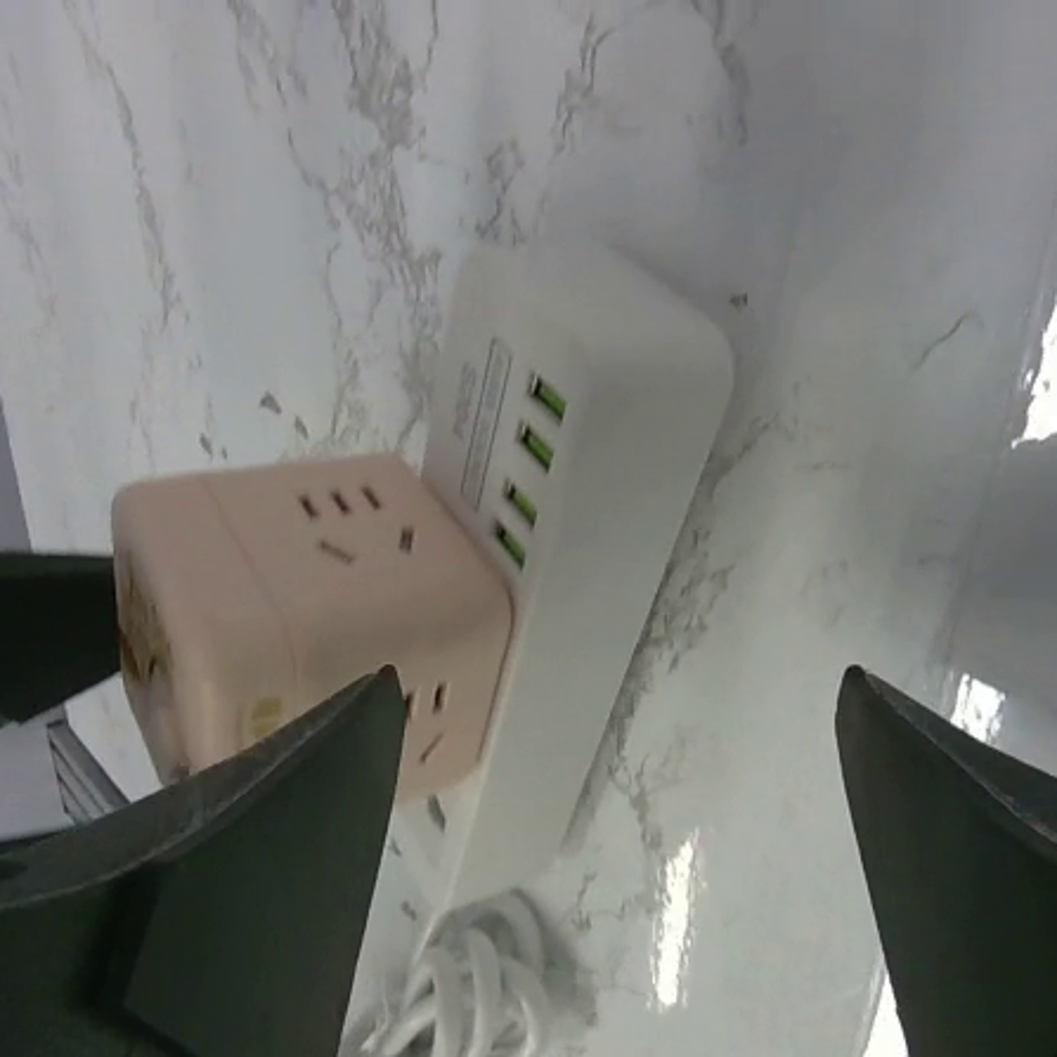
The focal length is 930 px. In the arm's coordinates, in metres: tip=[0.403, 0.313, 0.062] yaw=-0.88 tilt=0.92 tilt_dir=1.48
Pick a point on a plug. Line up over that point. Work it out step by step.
Plug: at (273, 580)
Where the gripper would land: (778, 630)
Error right in the image ~ -0.051 m
Error up in the image ~ 0.017 m
Image right, in the arm's axes = (cos(yaw), sin(yaw)) = (cos(-0.88), sin(-0.88)) = (0.637, -0.771)
Image up, in the arm's axes = (-sin(yaw), cos(yaw)) = (0.771, 0.637)
Move = error right * image right + error up * image up = -0.051 * (0.637, -0.771) + 0.017 * (0.771, 0.637) = (-0.019, 0.050) m
New position = tip + move = (0.403, 0.313) + (-0.019, 0.050) = (0.384, 0.363) m
Length of the move = sqrt((-0.019)**2 + 0.050**2) = 0.053 m
Lined up before moving (within 0.02 m)? 0.053 >= 0.02, so no
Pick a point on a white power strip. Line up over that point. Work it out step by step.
White power strip: at (582, 379)
Where the gripper would land: (778, 630)
Error right in the image ~ -0.012 m
Error up in the image ~ 0.049 m
Image right, in the arm's axes = (cos(yaw), sin(yaw)) = (cos(-0.88), sin(-0.88)) = (0.637, -0.771)
Image up, in the arm's axes = (-sin(yaw), cos(yaw)) = (0.771, 0.637)
Move = error right * image right + error up * image up = -0.012 * (0.637, -0.771) + 0.049 * (0.771, 0.637) = (0.030, 0.040) m
New position = tip + move = (0.403, 0.313) + (0.030, 0.040) = (0.433, 0.353) m
Length of the move = sqrt(0.030**2 + 0.040**2) = 0.050 m
Lined up before moving (within 0.02 m)? 0.050 >= 0.02, so no
